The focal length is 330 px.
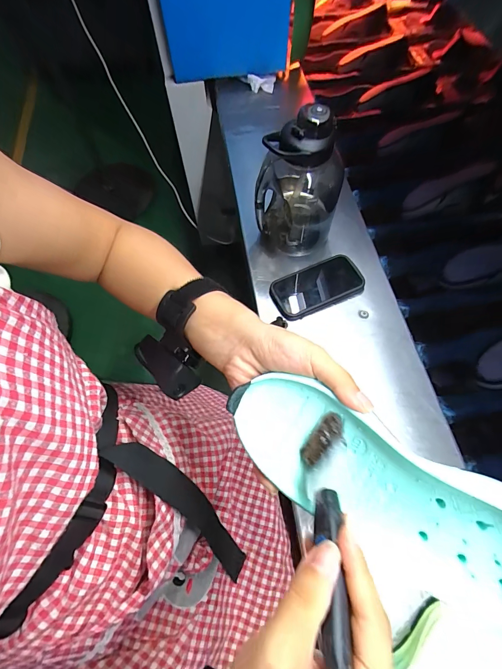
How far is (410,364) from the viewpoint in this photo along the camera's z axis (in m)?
0.497

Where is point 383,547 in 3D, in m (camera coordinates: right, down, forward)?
(0.087, 0.139, 0.213)

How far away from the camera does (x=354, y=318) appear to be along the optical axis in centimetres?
54.4

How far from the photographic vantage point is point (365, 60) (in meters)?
0.851

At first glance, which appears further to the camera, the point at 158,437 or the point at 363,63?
the point at 363,63

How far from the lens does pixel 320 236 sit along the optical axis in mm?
587

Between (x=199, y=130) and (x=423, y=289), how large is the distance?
0.771 metres

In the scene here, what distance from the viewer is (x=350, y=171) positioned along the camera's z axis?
776 millimetres

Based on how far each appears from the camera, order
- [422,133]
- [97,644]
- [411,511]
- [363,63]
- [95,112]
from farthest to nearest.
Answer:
[95,112] → [363,63] → [422,133] → [97,644] → [411,511]

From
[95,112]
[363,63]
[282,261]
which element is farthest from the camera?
[95,112]

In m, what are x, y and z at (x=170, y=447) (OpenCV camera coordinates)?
(-0.087, 0.122, 0.353)

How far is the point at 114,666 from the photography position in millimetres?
309

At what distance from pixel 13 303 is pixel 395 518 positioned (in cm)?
28.3

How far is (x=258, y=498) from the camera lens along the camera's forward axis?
1.405 ft

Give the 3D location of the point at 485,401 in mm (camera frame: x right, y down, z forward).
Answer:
(380, 109, 529)

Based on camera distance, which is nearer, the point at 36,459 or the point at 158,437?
the point at 36,459

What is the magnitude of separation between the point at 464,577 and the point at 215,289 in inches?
10.19

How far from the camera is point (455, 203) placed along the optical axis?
0.694 m

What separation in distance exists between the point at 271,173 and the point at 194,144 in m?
0.633

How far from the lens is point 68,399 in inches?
9.31

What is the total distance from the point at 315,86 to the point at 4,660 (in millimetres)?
1215

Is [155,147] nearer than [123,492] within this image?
No

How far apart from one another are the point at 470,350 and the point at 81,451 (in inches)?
23.28
